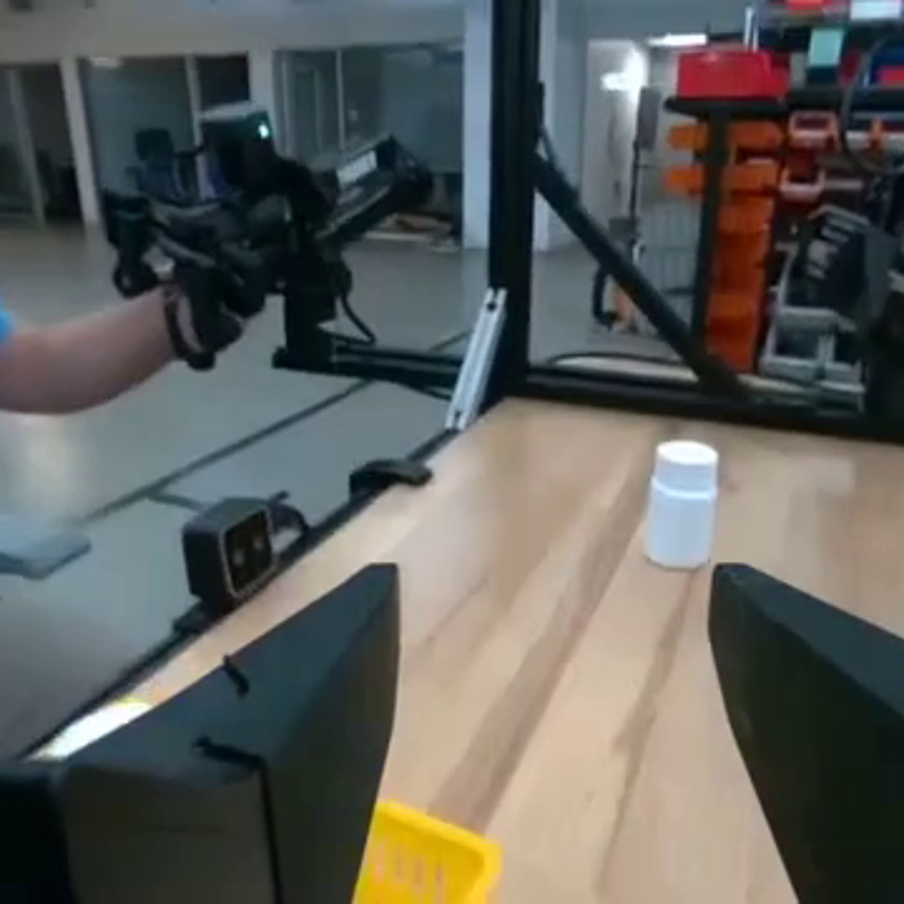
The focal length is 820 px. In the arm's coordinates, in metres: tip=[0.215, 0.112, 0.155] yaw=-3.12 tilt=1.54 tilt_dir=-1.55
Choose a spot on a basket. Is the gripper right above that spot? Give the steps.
Basket: pixel (433, 865)
Going straight down, the gripper lands: below the picture
Error right in the picture ≈ -0.020 m
Error up in the picture ≈ 0.078 m
Picture right, in the arm's axes = (cos(yaw), sin(yaw)) = (cos(-3.12), sin(-3.12)) = (-1.000, -0.022)
Picture up, in the arm's axes = (-sin(yaw), cos(yaw)) = (0.022, -1.000)
Move = error right × picture right + error up × picture up = -0.020 × (-1.000, -0.022) + 0.078 × (0.022, -1.000) = (0.022, -0.078) m
Target = tip + move = (0.215, 0.112) + (0.022, -0.078) = (0.237, 0.034) m
Distance to move = √(0.022² + (-0.078)²) = 0.081 m
Lined up (within 0.02 m)? 0.081 ≥ 0.02, so no
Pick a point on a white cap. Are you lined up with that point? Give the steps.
White cap: pixel (684, 460)
Going straight down, the gripper lands: below the picture
Error right in the picture ≈ 0.107 m
Error up in the picture ≈ 0.319 m
Picture right, in the arm's axes = (cos(yaw), sin(yaw)) = (cos(-3.12), sin(-3.12)) = (-1.000, -0.022)
Picture up, in the arm's axes = (-sin(yaw), cos(yaw)) = (0.022, -1.000)
Move = error right × picture right + error up × picture up = 0.107 × (-1.000, -0.022) + 0.319 × (0.022, -1.000) = (-0.100, -0.321) m
Target = tip + move = (0.215, 0.112) + (-0.100, -0.321) = (0.115, -0.209) m
Distance to move = √((-0.100)² + (-0.321)²) = 0.336 m
Lined up (within 0.02 m)? 0.336 ≥ 0.02, so no
